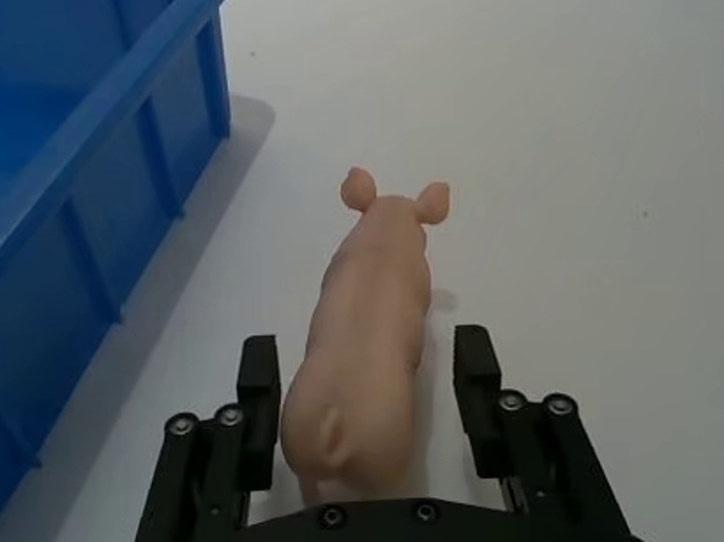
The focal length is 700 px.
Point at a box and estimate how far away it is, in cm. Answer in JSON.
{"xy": [52, 180], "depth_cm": 16.3}
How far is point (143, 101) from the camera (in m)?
0.206
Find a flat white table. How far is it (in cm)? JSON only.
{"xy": [633, 108], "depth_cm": 29.8}
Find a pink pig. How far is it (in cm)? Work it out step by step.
Position in the image: (368, 286)
Edges: (309, 330), (423, 347)
Size in pixels = √((423 - 309)² + (347 - 330)²) = 115 px
Actual size ≈ 2.7 cm
Distance from the camera = focal length × actual size / size in pixels = 700 × 2.7 / 115 = 16.4 cm
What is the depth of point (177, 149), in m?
0.239
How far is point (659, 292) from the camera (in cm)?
22.6
